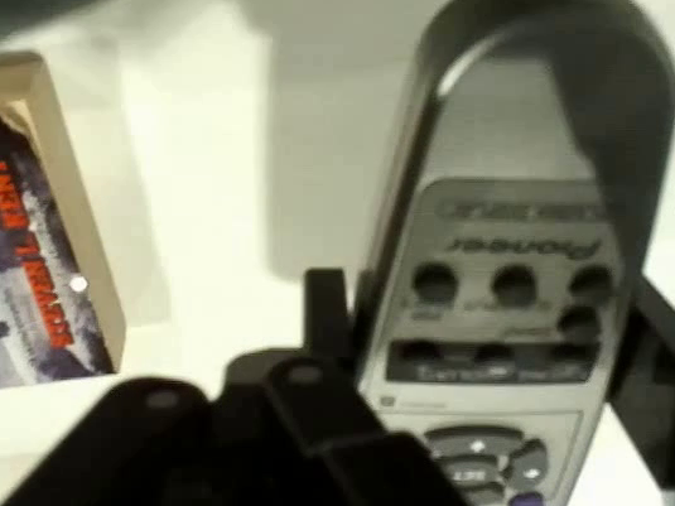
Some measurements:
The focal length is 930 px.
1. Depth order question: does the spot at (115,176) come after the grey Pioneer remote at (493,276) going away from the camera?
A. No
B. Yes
B. Yes
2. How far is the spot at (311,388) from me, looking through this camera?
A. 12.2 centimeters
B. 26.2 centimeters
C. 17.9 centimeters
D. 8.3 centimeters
A. 12.2 centimeters
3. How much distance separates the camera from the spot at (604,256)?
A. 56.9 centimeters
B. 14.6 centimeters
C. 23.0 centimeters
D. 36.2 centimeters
B. 14.6 centimeters
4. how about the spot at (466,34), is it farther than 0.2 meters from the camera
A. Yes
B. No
B. No
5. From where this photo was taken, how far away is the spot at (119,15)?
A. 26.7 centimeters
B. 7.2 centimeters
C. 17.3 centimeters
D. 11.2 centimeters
A. 26.7 centimeters
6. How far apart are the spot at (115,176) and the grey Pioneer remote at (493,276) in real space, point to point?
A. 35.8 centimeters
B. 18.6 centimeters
B. 18.6 centimeters
